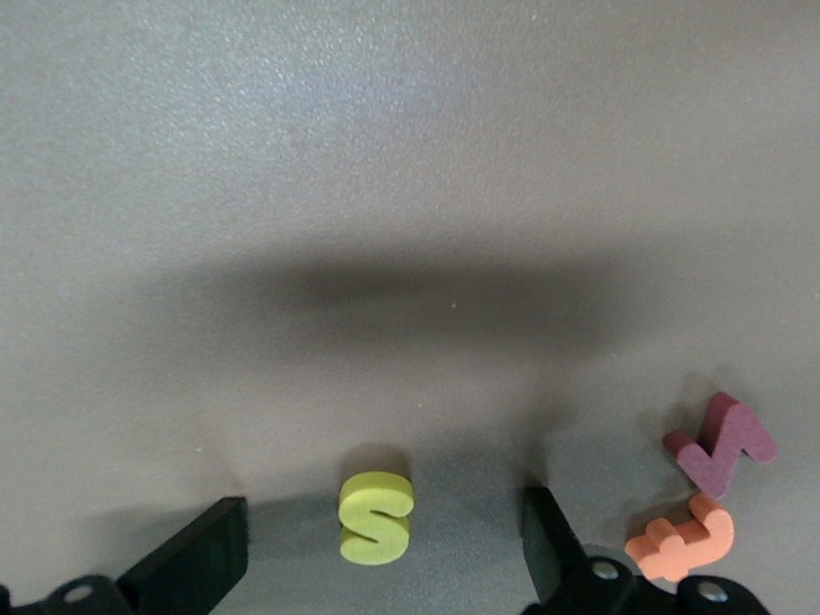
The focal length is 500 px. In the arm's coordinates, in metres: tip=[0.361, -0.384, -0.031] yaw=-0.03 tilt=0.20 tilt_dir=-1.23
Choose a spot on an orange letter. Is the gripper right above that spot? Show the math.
Orange letter: at (679, 540)
Going straight down, the gripper lands at: (382, 500)
Error right in the image ≈ 0.087 m
Error up in the image ≈ -0.002 m
Image right, in the arm's axes = (cos(yaw), sin(yaw)) = (cos(-0.03), sin(-0.03)) = (1.000, -0.030)
Image up, in the arm's axes = (-sin(yaw), cos(yaw)) = (0.030, 1.000)
Move = error right * image right + error up * image up = 0.087 * (1.000, -0.030) + (-0.002) * (0.030, 1.000) = (0.087, -0.005) m
New position = tip + move = (0.361, -0.384) + (0.087, -0.005) = (0.448, -0.389) m
Length of the move = sqrt(0.087^2 + (-0.005)^2) = 0.087 m
Lined up (within 0.02 m)? 0.087 >= 0.02, so no
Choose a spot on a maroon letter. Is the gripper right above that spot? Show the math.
Maroon letter: at (720, 442)
Going straight down, the gripper lands at: (382, 500)
Error right in the image ≈ 0.096 m
Error up in the image ≈ 0.029 m
Image right, in the arm's axes = (cos(yaw), sin(yaw)) = (cos(-0.03), sin(-0.03)) = (1.000, -0.030)
Image up, in the arm's axes = (-sin(yaw), cos(yaw)) = (0.030, 1.000)
Move = error right * image right + error up * image up = 0.096 * (1.000, -0.030) + 0.029 * (0.030, 1.000) = (0.097, 0.026) m
New position = tip + move = (0.361, -0.384) + (0.097, 0.026) = (0.458, -0.358) m
Length of the move = sqrt(0.097^2 + 0.026^2) = 0.100 m
Lined up (within 0.02 m)? 0.100 >= 0.02, so no
